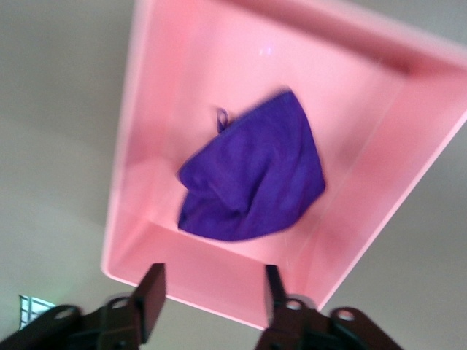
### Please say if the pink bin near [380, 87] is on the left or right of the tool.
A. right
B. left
A

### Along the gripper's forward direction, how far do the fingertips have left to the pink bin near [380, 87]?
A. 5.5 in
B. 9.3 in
A

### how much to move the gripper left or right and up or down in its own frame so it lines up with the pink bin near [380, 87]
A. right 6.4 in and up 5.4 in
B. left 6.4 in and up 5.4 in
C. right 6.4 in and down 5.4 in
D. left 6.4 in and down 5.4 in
A

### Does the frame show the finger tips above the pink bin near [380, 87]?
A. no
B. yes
A

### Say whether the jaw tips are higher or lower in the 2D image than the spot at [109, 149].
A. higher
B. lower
B

